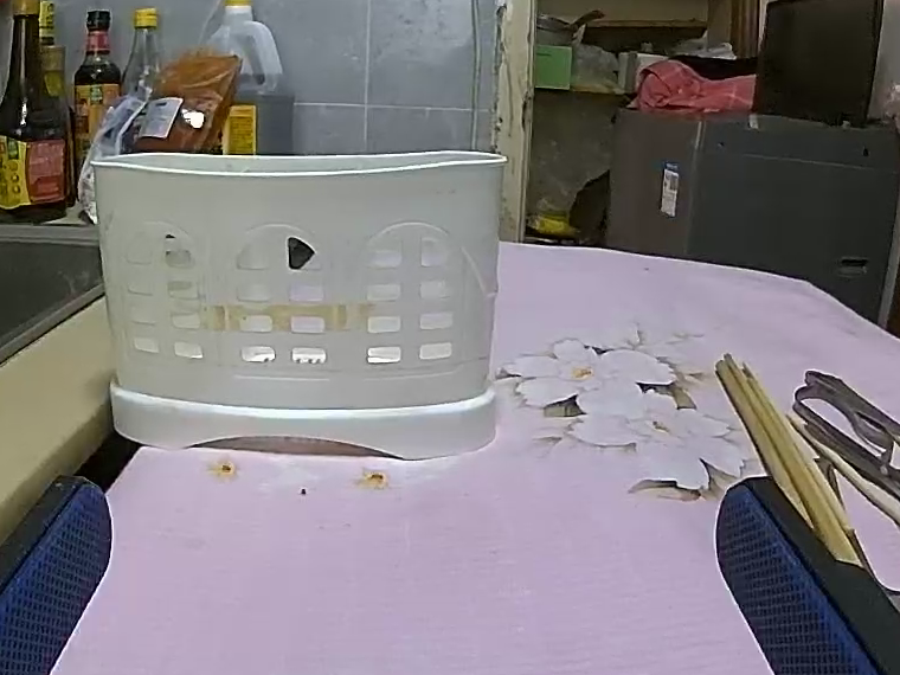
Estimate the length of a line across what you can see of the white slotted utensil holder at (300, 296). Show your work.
True size ~ 17.7 cm
Edge pixels: (108, 307), (496, 305)
Apparent size = sqrt((496 - 108)**2 + (307 - 305)**2) = 388 px
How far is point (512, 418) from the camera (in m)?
0.356
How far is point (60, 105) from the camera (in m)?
0.775
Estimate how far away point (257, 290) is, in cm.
29.8
